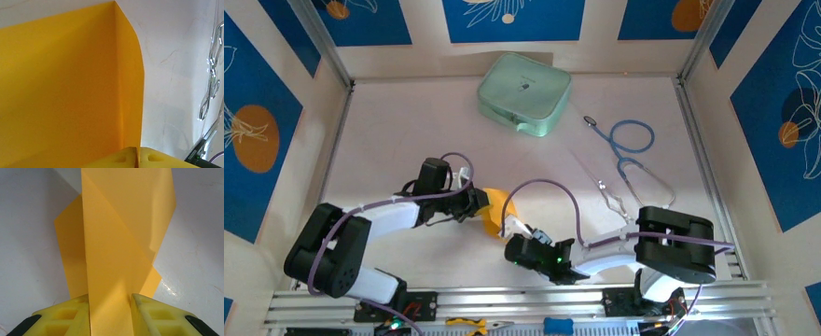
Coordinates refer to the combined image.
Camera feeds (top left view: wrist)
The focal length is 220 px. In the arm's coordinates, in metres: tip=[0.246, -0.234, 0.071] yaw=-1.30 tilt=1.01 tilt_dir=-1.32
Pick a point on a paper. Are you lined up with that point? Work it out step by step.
Paper: at (55, 105)
Going straight down, the gripper lands at: (50, 116)
Gap right in the image ≈ 0.004 m
Gap up in the image ≈ 0.004 m
Image right, in the arm's axes = (cos(yaw), sin(yaw)) = (cos(-1.30), sin(-1.30)) = (0.267, -0.964)
Image up, in the arm's axes = (-sin(yaw), cos(yaw)) = (0.964, 0.267)
Move = gap right * image right + gap up * image up = 0.004 * (0.267, -0.964) + 0.004 * (0.964, 0.267) = (0.005, -0.003) m
Target = tip + move = (0.246, -0.234) + (0.005, -0.003) = (0.251, -0.237) m
Length of the move = sqrt(0.005^2 + (-0.003)^2) = 0.006 m
Lined up (within 0.02 m)? 0.006 < 0.02, so yes
